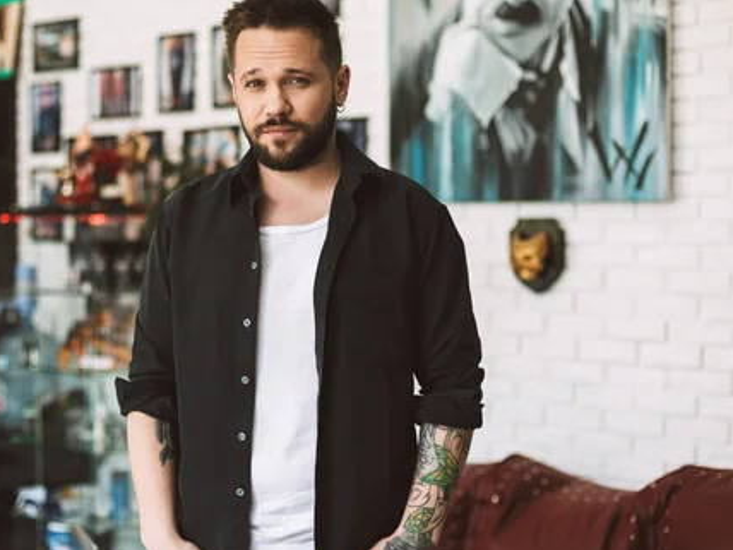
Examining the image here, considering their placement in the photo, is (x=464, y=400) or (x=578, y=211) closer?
(x=464, y=400)

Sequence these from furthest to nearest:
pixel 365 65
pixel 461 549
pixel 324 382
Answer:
pixel 365 65 > pixel 461 549 > pixel 324 382

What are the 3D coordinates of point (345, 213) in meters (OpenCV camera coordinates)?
(-0.03, -0.10, 2.04)

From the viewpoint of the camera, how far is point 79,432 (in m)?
5.16

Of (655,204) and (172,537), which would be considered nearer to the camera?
(172,537)

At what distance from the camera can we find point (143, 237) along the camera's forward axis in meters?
4.95

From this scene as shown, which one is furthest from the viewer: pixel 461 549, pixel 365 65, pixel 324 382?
pixel 365 65

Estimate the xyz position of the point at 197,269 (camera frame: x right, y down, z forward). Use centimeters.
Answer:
(-28, -1, 208)

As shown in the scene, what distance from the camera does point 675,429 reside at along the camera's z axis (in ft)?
12.5

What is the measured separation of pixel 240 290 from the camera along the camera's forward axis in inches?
79.9

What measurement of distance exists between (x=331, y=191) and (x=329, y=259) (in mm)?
148

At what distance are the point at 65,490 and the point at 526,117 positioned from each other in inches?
98.5

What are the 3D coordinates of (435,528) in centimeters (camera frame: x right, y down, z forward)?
(11, 40, 202)

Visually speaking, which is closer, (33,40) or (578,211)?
(578,211)

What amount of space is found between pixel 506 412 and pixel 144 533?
2.29 metres

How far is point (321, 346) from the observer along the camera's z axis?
198 cm

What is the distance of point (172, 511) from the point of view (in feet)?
6.84

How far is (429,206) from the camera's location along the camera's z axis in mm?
2095

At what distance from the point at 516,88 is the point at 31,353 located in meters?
2.44

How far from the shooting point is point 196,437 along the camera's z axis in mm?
2036

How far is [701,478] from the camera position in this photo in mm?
3399

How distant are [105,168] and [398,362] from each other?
11.3ft

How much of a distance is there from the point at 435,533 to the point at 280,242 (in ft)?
1.75
